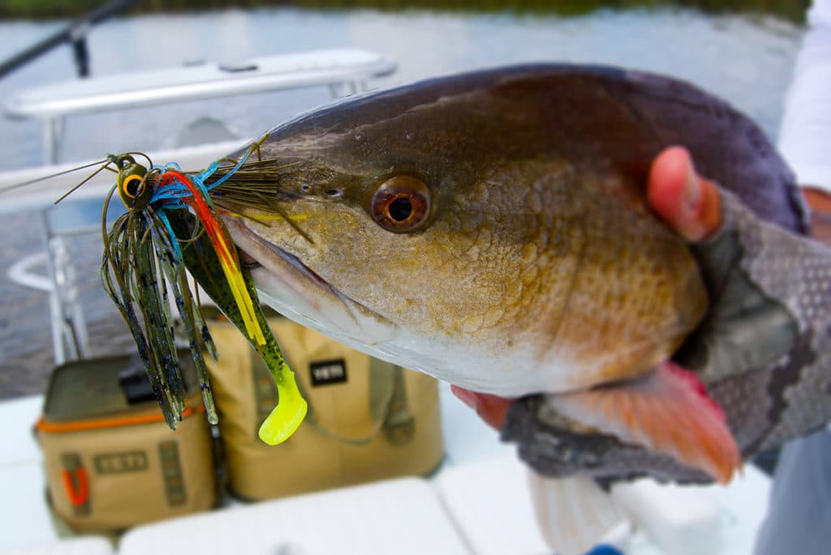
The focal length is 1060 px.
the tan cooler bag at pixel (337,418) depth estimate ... 1.93 m.
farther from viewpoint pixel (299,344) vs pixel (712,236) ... Pixel (299,344).
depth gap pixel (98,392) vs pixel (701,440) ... 0.96 m.
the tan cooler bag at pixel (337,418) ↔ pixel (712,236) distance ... 1.06 m.
